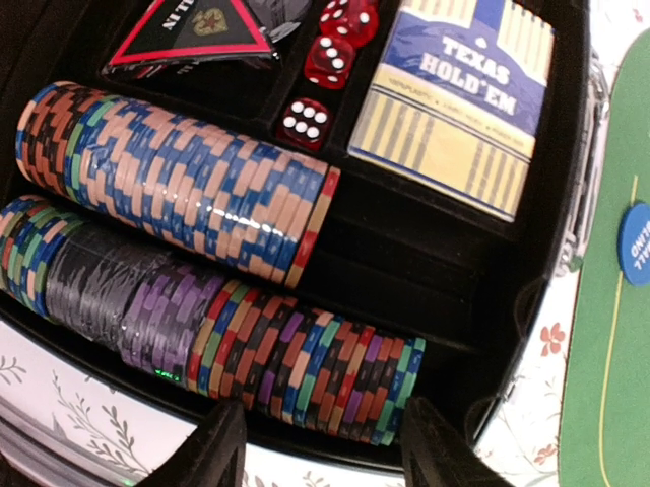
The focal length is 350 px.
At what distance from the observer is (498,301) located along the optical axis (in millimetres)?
117

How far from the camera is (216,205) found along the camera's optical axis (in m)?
0.088

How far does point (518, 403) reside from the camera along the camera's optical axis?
5.62 inches

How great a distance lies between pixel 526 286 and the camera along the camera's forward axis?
10.7 centimetres

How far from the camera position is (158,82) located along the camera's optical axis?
4.36 inches

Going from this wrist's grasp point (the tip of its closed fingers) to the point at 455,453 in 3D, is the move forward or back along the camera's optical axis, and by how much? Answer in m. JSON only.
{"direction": "back", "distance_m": 0.033}

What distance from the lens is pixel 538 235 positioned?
0.353ft

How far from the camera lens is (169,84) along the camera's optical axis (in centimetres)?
11.1

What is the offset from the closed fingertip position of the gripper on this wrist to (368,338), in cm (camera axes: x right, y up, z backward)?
(1.3, 2.3, -0.2)

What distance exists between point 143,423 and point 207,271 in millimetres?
95

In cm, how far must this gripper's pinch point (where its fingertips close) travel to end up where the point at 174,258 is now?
6.4

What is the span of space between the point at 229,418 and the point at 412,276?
3.12 inches

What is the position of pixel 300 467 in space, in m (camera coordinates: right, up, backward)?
(-0.010, -0.105, -0.135)

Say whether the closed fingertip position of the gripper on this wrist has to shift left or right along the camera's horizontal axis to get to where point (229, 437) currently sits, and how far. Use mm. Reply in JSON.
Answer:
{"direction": "left", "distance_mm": 24}

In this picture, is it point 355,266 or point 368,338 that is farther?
point 355,266

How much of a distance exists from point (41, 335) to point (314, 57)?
0.441ft

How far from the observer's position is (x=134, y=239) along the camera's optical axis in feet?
0.325

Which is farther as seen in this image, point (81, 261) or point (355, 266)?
point (355, 266)

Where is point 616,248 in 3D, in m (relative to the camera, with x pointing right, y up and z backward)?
(0.162, -0.005, -0.143)

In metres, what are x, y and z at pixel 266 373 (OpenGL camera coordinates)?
(-0.015, -0.037, -0.088)

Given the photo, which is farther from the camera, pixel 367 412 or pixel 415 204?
pixel 415 204

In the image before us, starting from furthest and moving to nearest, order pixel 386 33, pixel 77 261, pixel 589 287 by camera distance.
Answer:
1. pixel 589 287
2. pixel 386 33
3. pixel 77 261

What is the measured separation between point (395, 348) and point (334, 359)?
0.061 ft

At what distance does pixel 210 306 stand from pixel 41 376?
12.7 centimetres

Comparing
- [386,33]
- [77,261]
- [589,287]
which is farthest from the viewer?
[589,287]

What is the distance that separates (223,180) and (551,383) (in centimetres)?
18.2

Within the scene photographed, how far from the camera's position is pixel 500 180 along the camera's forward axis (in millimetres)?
111
